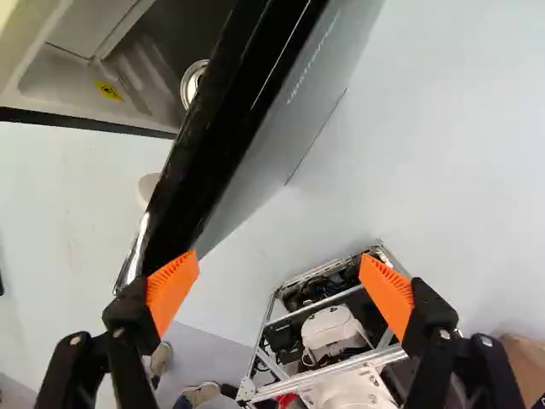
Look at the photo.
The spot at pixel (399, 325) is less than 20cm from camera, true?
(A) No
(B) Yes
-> B
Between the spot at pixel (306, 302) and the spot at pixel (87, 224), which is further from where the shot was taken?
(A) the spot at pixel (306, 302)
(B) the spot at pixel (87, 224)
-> B
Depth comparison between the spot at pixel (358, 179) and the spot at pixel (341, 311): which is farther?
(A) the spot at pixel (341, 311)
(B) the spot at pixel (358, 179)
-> B
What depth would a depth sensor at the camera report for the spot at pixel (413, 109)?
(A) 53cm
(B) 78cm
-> B
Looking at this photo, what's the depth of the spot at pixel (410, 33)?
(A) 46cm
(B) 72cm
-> B
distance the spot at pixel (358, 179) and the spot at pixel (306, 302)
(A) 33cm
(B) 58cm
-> B
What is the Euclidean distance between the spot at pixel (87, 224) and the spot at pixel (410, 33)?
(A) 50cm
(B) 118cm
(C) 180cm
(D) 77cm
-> C
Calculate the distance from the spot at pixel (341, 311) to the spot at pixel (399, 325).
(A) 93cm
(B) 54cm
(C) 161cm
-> B
